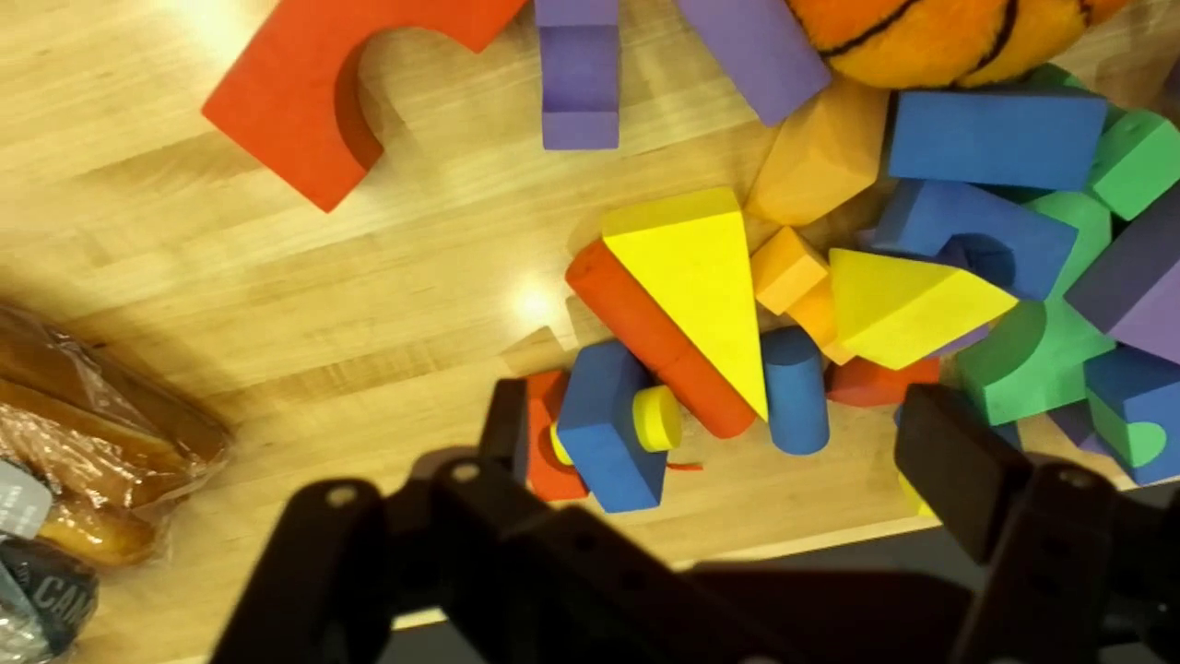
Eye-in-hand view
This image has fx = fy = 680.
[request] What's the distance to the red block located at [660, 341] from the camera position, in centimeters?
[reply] Roughly 39.7 centimeters from the viewpoint.
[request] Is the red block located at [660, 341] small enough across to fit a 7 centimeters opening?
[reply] Yes.
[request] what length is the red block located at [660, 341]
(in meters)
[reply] around 0.155 meters
